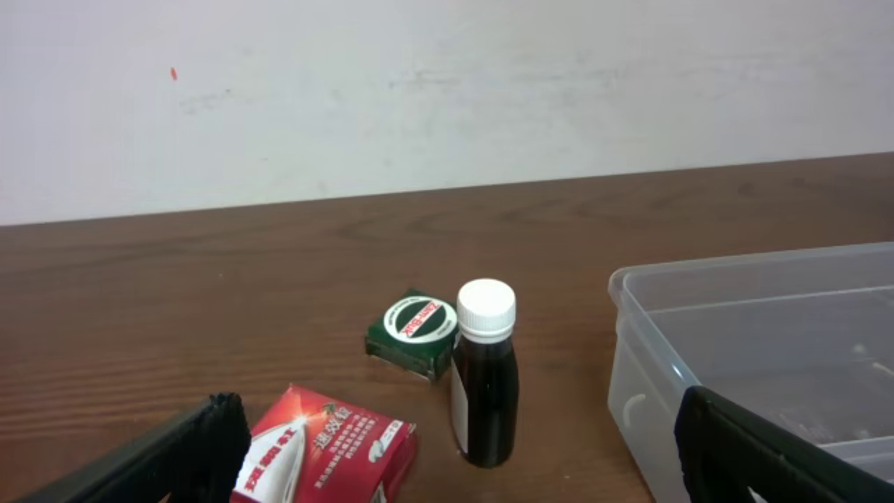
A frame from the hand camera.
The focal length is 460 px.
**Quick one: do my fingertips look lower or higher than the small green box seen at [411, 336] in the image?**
Lower

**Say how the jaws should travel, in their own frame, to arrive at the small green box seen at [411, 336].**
29 millimeters to the left, 130 millimeters down, 203 millimeters forward

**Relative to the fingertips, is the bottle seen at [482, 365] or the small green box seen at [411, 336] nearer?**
The bottle

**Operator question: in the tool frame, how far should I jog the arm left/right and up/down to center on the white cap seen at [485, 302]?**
18 millimeters to the right, 49 millimeters down

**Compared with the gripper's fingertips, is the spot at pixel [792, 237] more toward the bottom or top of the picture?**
Top

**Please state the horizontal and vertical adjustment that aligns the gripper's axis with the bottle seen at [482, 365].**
17 millimeters to the right, 83 millimeters down

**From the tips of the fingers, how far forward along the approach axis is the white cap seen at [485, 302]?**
121 millimeters

